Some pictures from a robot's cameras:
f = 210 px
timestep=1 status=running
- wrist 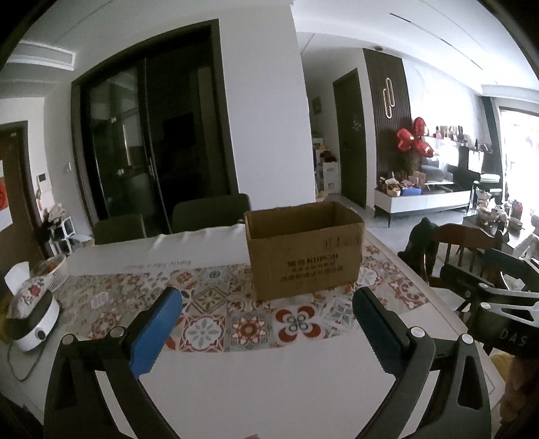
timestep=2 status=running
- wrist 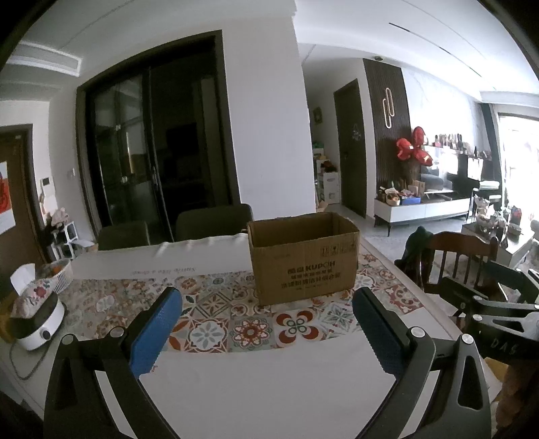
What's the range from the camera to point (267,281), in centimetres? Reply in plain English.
Its depth is about 41.2 cm.
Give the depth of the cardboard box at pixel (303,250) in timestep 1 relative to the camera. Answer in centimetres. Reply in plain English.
About 37.2 cm.
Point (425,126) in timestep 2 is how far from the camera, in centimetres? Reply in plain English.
That's 205.8 cm.
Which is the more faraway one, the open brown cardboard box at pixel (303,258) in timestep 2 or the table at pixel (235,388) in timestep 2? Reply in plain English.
That would be the open brown cardboard box.
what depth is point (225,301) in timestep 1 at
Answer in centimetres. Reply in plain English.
I'd say 42.8 cm.
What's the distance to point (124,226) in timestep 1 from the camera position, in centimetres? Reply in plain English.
Around 83.7 cm.
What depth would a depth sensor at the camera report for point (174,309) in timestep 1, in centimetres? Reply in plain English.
Looks like 9.8 cm.
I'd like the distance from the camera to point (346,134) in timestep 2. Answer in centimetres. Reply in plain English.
Depth: 300.4 cm.
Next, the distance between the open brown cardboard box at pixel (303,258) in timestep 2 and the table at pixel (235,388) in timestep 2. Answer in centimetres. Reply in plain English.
Approximately 27.0 cm.
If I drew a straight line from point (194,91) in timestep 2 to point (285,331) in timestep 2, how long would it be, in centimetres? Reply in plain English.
That's roughly 182.3 cm.
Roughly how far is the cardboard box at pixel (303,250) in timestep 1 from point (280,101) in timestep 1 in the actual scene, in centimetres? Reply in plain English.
They're about 133.9 cm apart.
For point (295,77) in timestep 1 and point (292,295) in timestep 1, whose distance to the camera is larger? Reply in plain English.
Point (295,77) in timestep 1 sits farther back.
